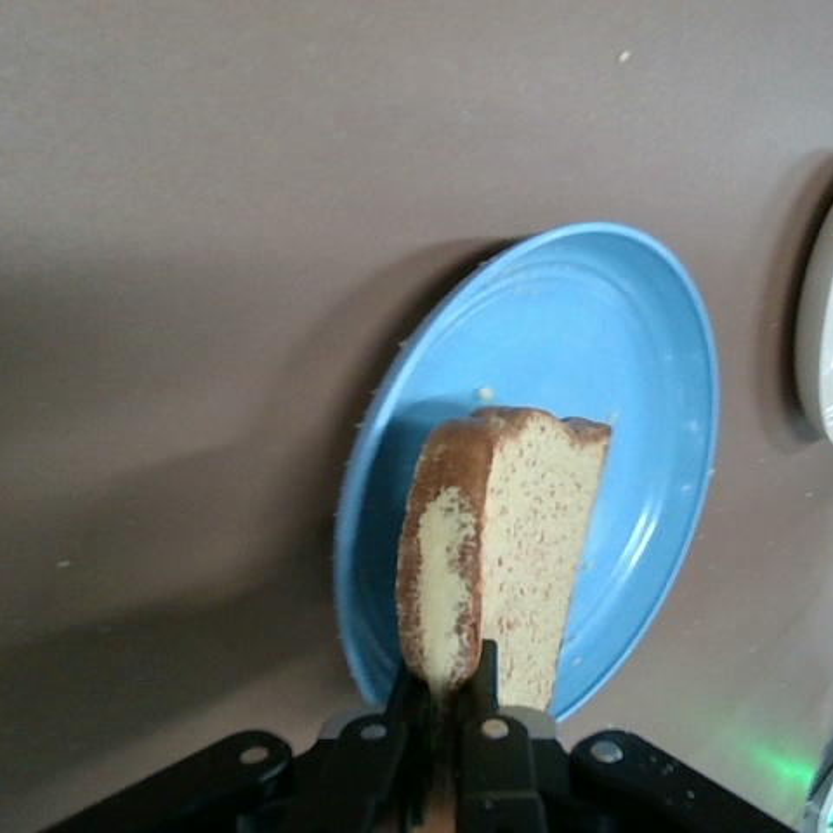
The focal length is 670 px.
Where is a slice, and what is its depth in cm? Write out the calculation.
Pixel: (504, 493)
Edge pixels: (460, 684), (522, 407)
Span in the image = √((522 − 460)² + (684 − 407)²) = 284 px
Real span ≈ 6.7 cm
Distance from the camera = focal length × real span / span in the image = 670 × 6.7 / 284 = 15.8 cm
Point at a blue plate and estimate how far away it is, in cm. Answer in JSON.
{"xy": [583, 321], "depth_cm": 25.6}
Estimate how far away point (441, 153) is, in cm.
20.3
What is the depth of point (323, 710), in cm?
22.3
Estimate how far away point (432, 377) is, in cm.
21.2
